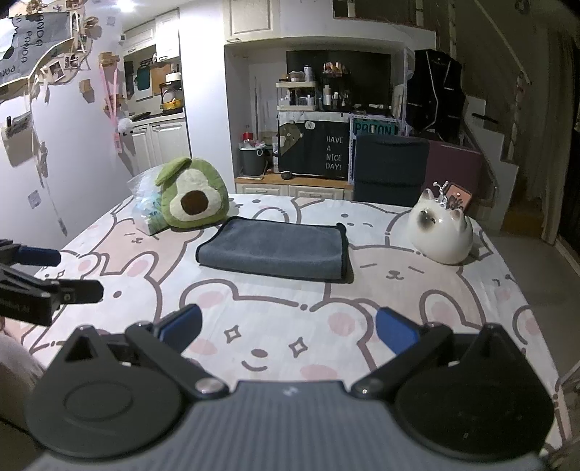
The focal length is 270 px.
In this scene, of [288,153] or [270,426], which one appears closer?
[270,426]

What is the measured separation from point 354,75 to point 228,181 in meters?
1.53

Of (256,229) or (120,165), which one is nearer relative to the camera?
(256,229)

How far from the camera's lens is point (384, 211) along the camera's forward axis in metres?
0.72

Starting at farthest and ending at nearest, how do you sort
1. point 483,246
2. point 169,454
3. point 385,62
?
1. point 385,62
2. point 483,246
3. point 169,454

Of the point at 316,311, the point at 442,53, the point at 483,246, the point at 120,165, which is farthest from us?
the point at 442,53

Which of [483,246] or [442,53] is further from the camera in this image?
[442,53]

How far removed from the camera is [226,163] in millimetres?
2328

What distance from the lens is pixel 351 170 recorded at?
2.15 m

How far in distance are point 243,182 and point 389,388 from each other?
2466mm

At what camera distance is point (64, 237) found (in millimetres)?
843

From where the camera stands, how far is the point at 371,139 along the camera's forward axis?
46.48 inches

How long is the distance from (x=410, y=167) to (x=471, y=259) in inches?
33.28

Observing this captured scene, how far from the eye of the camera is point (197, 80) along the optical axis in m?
1.91

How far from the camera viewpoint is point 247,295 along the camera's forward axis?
1.514ft

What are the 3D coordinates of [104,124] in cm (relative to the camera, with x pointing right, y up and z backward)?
(-86.7, 57.0, -95.0)

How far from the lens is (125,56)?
6.465 ft

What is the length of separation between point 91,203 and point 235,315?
1.03 meters

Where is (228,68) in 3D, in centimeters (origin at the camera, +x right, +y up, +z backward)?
(-51.9, 150.6, -188.3)

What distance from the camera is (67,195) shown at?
83.2 cm

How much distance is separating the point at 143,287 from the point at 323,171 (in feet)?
6.64

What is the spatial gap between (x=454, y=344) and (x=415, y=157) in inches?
52.61

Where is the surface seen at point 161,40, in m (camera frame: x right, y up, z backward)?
(-1.183, 1.894, -1.732)
